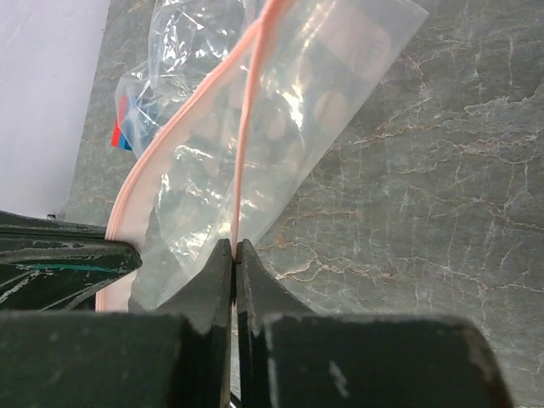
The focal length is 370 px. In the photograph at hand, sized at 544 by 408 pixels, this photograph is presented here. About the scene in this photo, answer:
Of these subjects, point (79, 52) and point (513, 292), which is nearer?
point (513, 292)

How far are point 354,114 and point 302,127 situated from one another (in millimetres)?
44

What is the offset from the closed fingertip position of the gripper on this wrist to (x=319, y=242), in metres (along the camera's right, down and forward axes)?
(0.048, 0.010, 0.117)

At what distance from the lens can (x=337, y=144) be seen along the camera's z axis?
0.872 feet

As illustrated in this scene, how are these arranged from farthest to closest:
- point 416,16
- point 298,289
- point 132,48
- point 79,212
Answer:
point 79,212 > point 132,48 > point 298,289 > point 416,16

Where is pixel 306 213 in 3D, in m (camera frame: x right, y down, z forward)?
(0.025, 0.007, 0.276)

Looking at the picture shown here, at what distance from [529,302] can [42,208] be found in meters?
0.73

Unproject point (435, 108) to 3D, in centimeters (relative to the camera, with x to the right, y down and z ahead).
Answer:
(9.5, -5.6, 22.4)

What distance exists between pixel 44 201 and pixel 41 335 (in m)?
0.75

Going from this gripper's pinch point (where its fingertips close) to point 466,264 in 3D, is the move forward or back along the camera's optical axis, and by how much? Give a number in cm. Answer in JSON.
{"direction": "forward", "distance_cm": 5.6}

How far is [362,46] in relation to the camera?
0.26m

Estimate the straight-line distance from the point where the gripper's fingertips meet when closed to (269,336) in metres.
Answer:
0.12

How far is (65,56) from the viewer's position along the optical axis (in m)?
0.62

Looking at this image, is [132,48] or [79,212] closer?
[132,48]

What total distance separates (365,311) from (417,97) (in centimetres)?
13.6

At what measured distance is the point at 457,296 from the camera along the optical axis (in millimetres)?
205

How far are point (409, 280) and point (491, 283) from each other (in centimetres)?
4.1

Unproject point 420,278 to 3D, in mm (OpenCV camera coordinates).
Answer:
(84, 43, 219)

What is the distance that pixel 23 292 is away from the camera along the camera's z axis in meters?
0.13

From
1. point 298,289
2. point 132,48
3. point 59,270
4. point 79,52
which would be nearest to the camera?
point 59,270

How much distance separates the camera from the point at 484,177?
204 mm

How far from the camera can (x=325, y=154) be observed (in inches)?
10.65

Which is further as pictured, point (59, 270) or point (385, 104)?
point (385, 104)

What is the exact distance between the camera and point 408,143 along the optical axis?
23.3 cm

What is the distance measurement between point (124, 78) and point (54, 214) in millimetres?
337

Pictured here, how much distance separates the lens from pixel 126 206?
5.30 inches

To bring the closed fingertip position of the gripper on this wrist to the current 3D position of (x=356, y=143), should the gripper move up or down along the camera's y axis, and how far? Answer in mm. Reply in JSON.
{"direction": "up", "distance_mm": 59}
